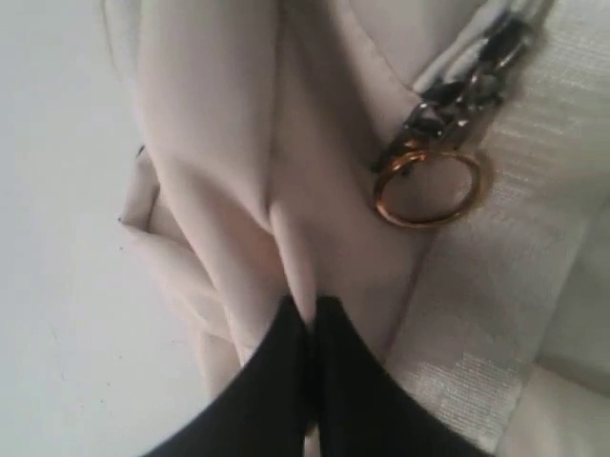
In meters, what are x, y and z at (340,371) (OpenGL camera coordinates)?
(0.006, -0.029, -0.082)

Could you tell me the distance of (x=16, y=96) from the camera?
212 millimetres

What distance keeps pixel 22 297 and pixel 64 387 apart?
1.62 inches

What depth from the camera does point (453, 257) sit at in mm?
139

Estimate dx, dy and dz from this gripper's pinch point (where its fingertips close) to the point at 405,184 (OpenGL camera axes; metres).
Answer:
(0.029, 0.039, -0.020)

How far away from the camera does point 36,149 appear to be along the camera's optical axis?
0.686 feet

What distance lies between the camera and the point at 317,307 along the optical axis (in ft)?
0.353

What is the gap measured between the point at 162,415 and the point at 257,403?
0.146 metres

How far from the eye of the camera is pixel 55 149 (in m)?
0.210

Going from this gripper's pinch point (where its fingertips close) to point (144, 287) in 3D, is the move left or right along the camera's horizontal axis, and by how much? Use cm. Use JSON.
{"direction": "left", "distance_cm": 7.0}

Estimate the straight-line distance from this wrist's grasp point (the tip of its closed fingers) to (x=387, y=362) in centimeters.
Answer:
3.5

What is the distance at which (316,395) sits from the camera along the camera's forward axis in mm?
98

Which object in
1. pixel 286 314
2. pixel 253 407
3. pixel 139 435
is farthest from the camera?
pixel 139 435

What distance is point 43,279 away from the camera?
19.9cm

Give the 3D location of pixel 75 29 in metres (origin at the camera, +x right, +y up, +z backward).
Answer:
(-0.105, 0.082, -0.218)

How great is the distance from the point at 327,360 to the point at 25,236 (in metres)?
0.170

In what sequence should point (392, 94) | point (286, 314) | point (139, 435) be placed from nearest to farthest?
point (286, 314)
point (392, 94)
point (139, 435)

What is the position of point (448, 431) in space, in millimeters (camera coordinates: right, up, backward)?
(20, -31, -65)

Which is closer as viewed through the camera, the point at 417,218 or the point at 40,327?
the point at 417,218

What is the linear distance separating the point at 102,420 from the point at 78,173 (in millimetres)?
104

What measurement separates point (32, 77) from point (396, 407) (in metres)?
0.217

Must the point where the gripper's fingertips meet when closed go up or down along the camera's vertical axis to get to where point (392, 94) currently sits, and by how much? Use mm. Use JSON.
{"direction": "up", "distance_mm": 64}

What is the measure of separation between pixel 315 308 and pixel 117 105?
153mm

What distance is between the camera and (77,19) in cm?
21.8

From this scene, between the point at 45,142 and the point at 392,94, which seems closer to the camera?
the point at 392,94

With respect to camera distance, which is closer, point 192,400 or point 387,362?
point 387,362

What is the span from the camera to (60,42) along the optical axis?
0.217 metres
